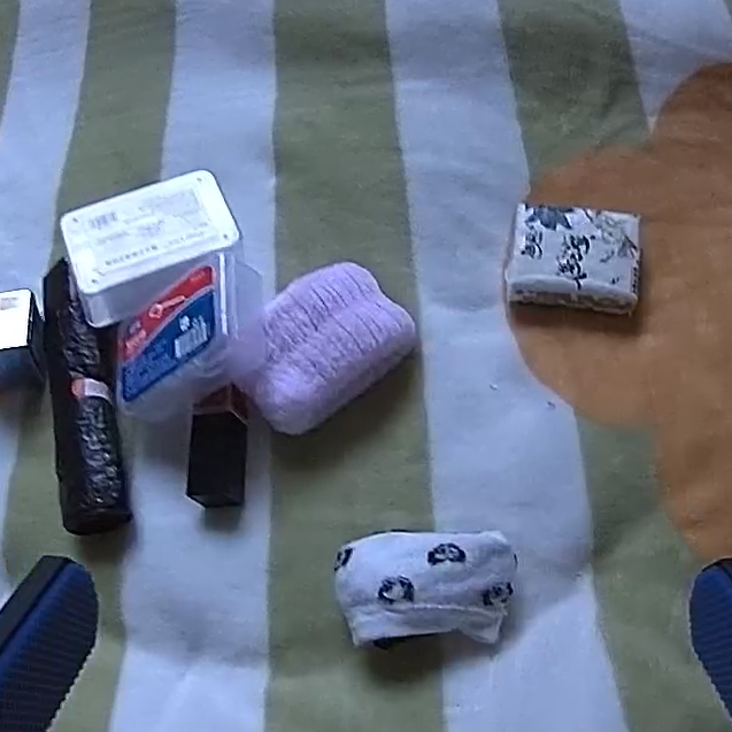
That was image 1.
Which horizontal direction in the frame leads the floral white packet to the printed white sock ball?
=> left
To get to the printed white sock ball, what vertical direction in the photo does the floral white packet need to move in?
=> down
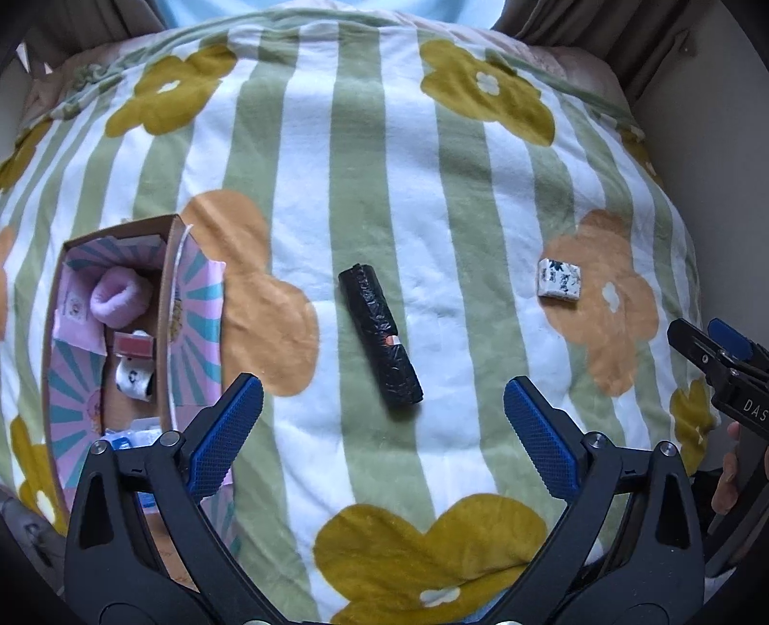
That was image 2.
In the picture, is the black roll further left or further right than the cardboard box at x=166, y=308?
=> right
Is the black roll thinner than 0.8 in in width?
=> no
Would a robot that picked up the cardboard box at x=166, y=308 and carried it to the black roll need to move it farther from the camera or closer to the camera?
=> farther
